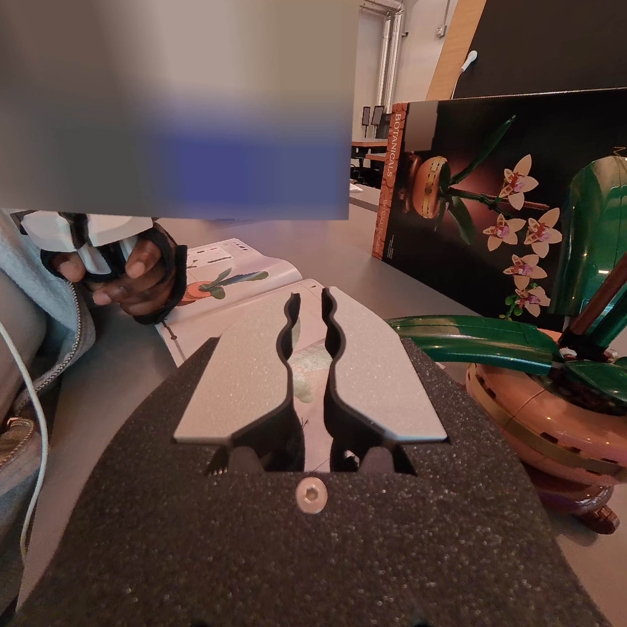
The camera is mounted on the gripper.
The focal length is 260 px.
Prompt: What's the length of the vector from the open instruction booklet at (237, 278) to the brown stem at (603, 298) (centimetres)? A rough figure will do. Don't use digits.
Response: thirty-two centimetres

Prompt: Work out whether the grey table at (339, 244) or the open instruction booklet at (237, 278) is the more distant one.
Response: the grey table

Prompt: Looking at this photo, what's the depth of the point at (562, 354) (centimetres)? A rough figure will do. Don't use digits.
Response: twelve centimetres

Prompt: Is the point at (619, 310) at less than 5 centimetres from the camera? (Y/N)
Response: N

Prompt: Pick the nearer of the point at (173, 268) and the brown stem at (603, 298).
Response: the brown stem at (603, 298)

